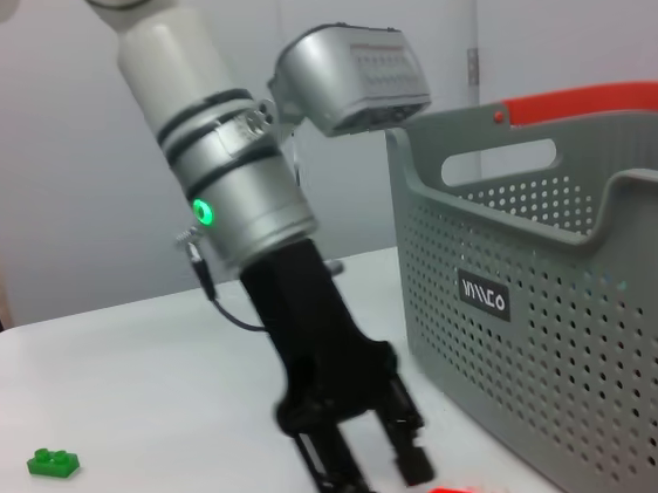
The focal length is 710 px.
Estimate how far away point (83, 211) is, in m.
0.92
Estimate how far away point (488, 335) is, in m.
0.44
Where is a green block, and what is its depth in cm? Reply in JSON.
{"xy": [55, 463], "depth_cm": 49.1}
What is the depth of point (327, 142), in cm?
95.1
